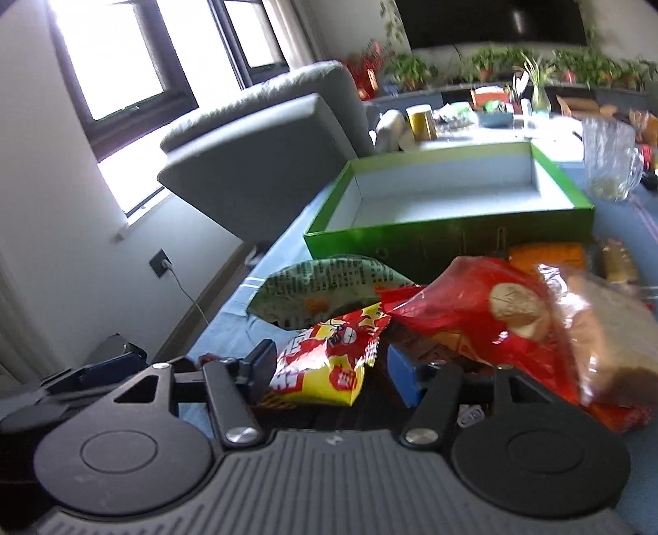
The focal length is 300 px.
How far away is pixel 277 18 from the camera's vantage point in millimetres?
1670

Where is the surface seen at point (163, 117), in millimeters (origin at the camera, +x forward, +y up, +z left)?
(1104, 712, 762)

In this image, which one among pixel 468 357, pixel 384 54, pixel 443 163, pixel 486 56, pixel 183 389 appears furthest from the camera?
pixel 384 54

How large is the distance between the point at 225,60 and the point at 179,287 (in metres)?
1.44

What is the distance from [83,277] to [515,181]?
1.14m

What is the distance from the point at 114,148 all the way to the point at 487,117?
1393mm

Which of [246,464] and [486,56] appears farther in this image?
[486,56]

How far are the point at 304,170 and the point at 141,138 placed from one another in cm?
88.8

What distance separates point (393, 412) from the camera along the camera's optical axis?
19.2 cm

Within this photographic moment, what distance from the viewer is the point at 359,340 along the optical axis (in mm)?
173

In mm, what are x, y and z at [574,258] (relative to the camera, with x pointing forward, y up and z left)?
(188, 13, -194)

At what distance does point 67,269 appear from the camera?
69.8 centimetres

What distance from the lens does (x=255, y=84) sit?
168.8 cm

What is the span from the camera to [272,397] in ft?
0.55

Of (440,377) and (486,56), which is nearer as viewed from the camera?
(440,377)

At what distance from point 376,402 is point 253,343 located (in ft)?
0.46

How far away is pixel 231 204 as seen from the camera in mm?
849

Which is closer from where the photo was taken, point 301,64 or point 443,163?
point 443,163

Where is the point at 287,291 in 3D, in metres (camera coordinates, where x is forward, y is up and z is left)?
(0.214, -0.011, 0.031)

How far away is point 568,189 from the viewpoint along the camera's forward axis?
8.86 inches

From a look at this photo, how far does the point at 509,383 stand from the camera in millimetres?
72

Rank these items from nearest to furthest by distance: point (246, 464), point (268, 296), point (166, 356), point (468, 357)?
point (246, 464)
point (468, 357)
point (268, 296)
point (166, 356)

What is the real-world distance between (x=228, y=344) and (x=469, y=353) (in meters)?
0.23
